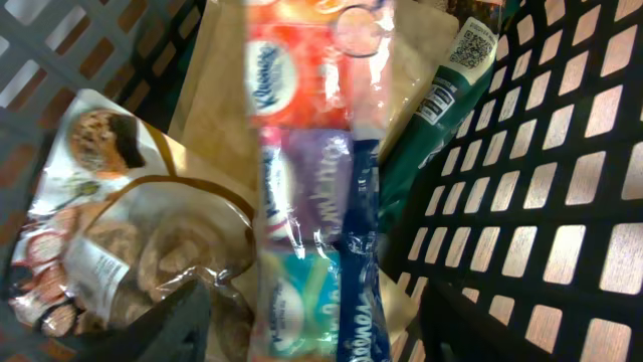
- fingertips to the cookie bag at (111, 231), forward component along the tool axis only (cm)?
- about 8.7 cm
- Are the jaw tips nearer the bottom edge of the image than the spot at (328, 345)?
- no
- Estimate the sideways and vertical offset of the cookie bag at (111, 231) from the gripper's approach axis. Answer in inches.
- left by 4.8 in, down by 1.5 in
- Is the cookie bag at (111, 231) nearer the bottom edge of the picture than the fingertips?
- no
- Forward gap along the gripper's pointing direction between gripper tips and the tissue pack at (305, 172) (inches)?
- about 2.3 in
